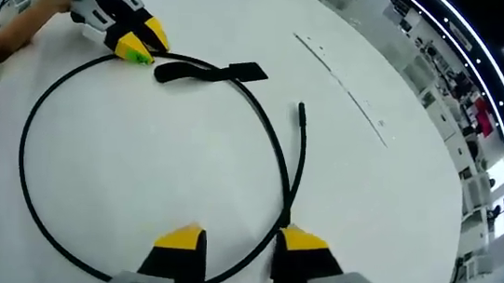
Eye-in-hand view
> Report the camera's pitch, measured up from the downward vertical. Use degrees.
37 degrees.
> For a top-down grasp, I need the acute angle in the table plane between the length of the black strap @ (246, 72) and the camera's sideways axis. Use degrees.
33 degrees.
